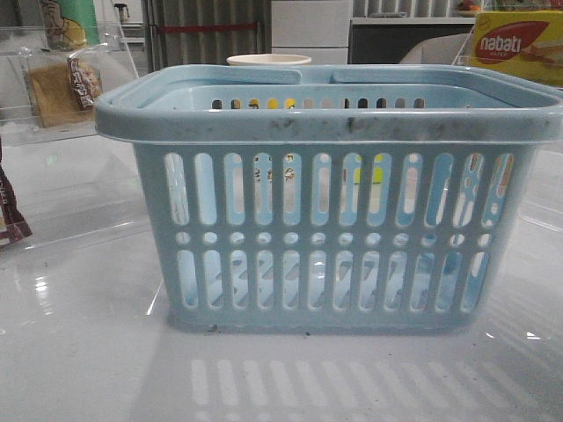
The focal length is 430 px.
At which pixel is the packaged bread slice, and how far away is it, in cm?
(64, 80), 53.2 cm
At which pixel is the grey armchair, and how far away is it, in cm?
(449, 48), 165.3 cm
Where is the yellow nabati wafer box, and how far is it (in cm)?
(524, 43), 58.9 cm
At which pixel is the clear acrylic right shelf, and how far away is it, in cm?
(466, 50), 65.6 cm
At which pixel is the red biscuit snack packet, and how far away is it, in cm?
(14, 226), 46.5 cm
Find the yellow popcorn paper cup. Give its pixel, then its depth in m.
(266, 59), 0.681 m
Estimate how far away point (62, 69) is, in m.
0.528
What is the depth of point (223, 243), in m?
0.306
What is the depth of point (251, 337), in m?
0.345
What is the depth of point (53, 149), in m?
0.818
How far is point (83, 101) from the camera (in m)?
0.532
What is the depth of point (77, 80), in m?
0.530
